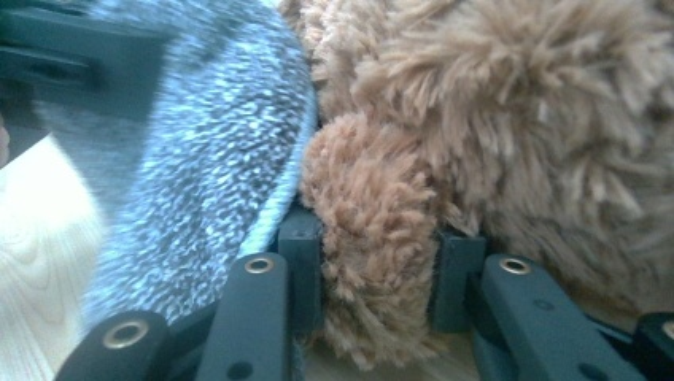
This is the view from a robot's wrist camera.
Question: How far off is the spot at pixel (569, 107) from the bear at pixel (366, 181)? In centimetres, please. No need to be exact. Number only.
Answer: 4

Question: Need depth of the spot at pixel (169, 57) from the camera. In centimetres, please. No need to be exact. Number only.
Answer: 12

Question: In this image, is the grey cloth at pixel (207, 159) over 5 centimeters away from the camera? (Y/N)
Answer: Y

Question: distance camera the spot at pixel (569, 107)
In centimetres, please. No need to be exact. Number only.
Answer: 6

